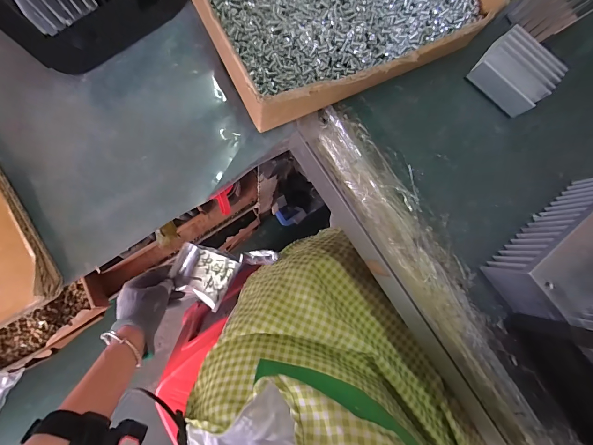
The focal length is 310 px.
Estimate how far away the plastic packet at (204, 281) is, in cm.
48.0
